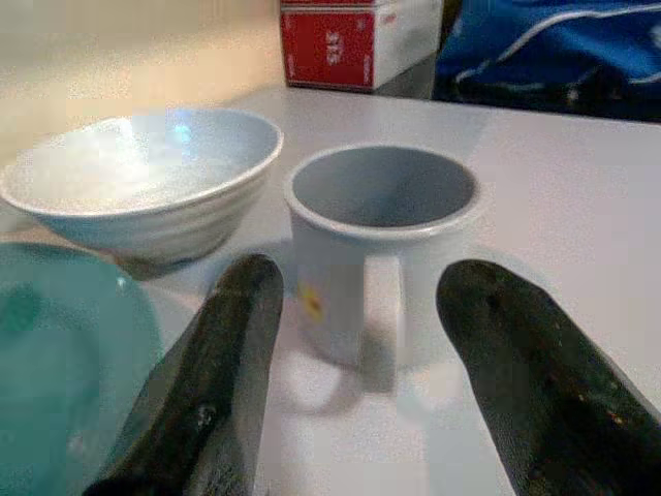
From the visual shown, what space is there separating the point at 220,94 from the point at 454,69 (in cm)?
34.6

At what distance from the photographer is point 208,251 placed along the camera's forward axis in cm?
27.2

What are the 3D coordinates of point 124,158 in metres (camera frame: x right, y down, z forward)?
(-0.151, -0.062, 0.303)

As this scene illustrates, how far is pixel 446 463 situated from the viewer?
15.3 cm

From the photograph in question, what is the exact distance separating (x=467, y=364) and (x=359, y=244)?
6.2 cm

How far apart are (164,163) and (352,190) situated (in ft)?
0.566

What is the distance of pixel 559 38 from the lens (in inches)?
19.58

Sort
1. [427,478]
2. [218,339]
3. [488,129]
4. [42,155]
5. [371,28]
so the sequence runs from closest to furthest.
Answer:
[218,339] → [427,478] → [42,155] → [488,129] → [371,28]

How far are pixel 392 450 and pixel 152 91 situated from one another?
1.451ft

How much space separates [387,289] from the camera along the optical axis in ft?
0.473

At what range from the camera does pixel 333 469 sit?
15.3 cm

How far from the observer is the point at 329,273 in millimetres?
160

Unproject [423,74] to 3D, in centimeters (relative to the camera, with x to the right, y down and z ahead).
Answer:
(15.7, -28.5, 70.4)

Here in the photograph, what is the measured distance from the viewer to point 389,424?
0.167 m

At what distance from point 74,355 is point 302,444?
106 millimetres

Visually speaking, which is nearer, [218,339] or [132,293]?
[218,339]

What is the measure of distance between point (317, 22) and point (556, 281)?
51.8 centimetres

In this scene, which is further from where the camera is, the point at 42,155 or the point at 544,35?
the point at 544,35

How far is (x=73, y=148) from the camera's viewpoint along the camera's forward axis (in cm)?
28.1

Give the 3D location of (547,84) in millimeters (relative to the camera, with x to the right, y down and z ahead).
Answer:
(296, -217, 566)

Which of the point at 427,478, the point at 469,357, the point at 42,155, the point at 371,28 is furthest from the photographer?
the point at 371,28

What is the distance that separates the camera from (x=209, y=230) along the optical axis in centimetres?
23.6

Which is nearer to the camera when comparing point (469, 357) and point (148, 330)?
point (469, 357)
